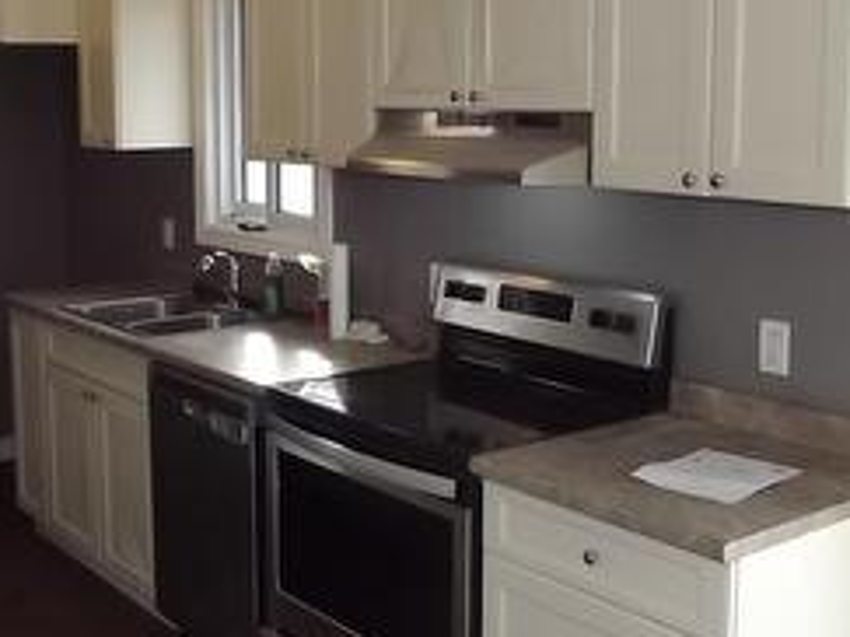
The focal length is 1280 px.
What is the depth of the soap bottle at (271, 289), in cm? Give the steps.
Edge pixels: (272, 254), (272, 316)
True size ≈ 21.0 cm
Apparent size = 316 - 254 = 62 px
Depth = focal length × true size / apparent size = 1280 × 21.0 / 62 = 433.5 cm
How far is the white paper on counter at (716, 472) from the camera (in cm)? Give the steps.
Edge pixels: (632, 476), (801, 470)
True size ≈ 32.6 cm
Apparent size = √((801 - 632)² + (476 - 470)²) = 169 px
Depth = focal length × true size / apparent size = 1280 × 32.6 / 169 = 246.9 cm
